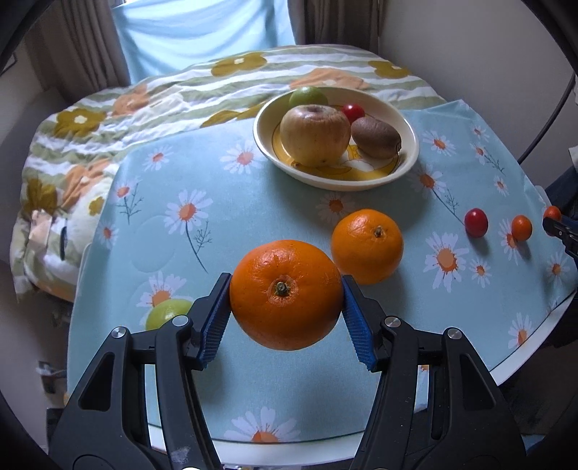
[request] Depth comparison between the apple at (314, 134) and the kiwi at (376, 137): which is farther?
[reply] It would be the kiwi.
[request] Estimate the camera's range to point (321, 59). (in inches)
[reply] Around 32.3 in.
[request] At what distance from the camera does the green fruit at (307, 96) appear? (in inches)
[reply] It's 9.6 in away.
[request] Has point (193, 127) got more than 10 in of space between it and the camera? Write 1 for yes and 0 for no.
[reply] 1
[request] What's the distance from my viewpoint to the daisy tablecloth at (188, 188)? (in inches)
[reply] I'd say 9.8 in.
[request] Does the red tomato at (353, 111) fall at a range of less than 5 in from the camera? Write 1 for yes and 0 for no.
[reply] 0
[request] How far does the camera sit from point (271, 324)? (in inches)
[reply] Roughly 3.4 in.
